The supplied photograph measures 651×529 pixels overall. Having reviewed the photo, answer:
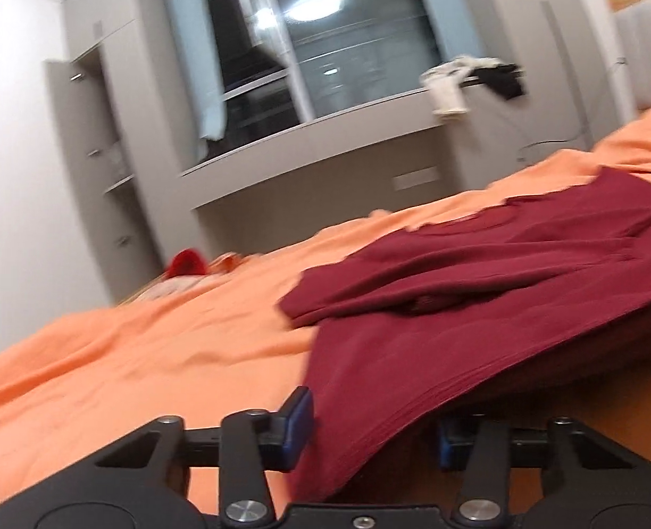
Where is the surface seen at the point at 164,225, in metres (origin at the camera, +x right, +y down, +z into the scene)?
(-0.890, -0.227, 2.070)

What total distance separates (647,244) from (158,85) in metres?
2.30

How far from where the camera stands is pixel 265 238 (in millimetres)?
2581

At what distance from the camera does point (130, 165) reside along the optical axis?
2.15 m

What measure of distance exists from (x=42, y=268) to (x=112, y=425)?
178.5cm

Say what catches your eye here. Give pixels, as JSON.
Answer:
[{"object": "dark red small garment", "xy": [466, 316]}, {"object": "orange bedspread", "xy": [119, 360]}]

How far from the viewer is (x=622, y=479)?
56mm

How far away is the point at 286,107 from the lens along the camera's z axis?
8.514ft

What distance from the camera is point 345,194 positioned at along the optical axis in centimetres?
246.8

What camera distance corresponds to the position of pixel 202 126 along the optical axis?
7.119 ft

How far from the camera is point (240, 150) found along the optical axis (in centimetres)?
195.3

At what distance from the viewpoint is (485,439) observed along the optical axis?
3.52 inches

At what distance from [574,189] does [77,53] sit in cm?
267.2

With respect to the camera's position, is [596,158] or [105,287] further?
[105,287]

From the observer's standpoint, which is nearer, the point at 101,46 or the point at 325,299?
the point at 325,299

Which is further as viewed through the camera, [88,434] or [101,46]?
[101,46]

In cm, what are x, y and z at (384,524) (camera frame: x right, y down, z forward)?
(0.9, 4.5, 5.8)

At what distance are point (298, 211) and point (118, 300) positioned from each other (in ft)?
4.02
